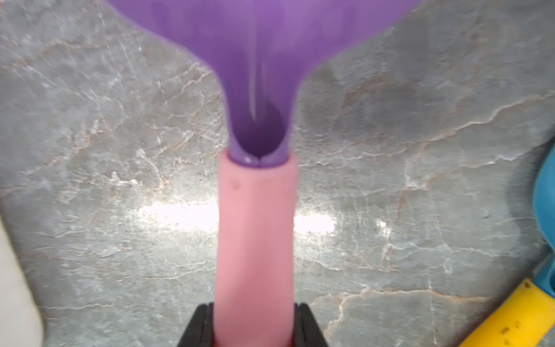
- Depth of pixel [391, 46] from the viewer?
- approximately 5.7 inches
- is the camera less than 8 inches away from pixel [215, 74]
- yes
- Estimate depth: pixel [426, 269].
- approximately 7.0 inches
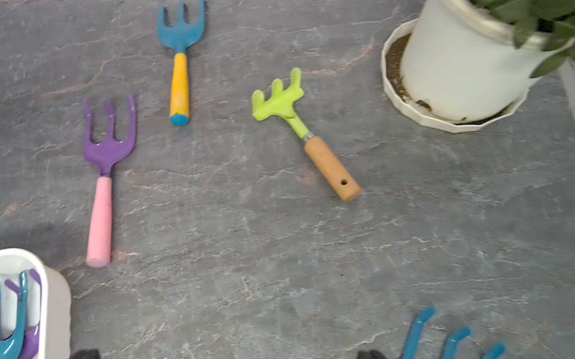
- Depth of pixel [299, 51] from the viewer?
- approximately 19.2 inches
- is the camera less than 7 inches away from pixel [99, 131]
- no
- Estimate depth: pixel [57, 104].
- approximately 16.8 inches
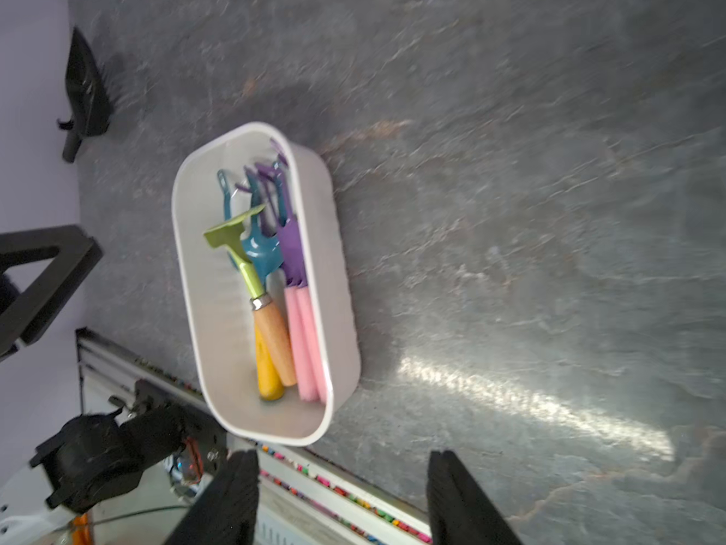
- Depth of pixel [136, 236] from the viewer?
- approximately 19.9 inches
- is the camera less than 40 inches away from pixel [63, 34]
- yes
- Estimate depth: pixel [661, 262].
- approximately 8.8 inches
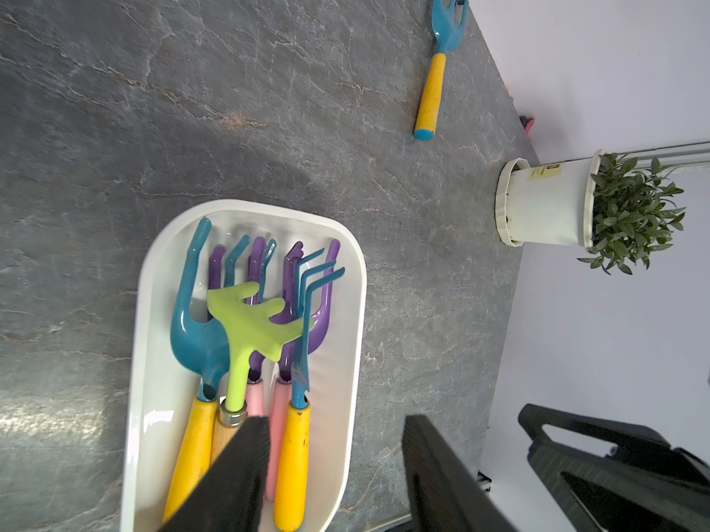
- Depth of pixel [186, 332] from the viewer?
- approximately 7.6 inches
- is the camera less than 30 inches away from pixel [467, 334]
- yes
- Estimate depth: pixel [388, 88].
- approximately 13.7 inches
